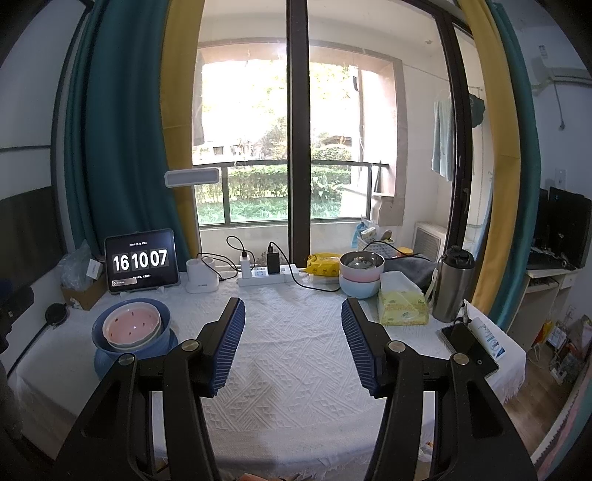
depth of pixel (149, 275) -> The distance from the camera to pixel (149, 275) is 60 centimeters.
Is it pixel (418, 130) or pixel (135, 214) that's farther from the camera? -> Comparing how far pixel (418, 130) and pixel (135, 214) are from the camera, the farther is pixel (418, 130).
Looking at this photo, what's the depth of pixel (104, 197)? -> Pixel (104, 197) lies at roughly 55 centimeters from the camera.
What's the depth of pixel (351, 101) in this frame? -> The distance between the camera and pixel (351, 101) comes out to 204 centimeters.
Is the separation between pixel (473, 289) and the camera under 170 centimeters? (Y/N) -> Y
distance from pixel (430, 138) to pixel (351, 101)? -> The distance from pixel (430, 138) to pixel (351, 101) is 99 centimeters.
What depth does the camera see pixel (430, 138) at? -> Along the camera's viewing axis, pixel (430, 138) is 205 centimeters out.
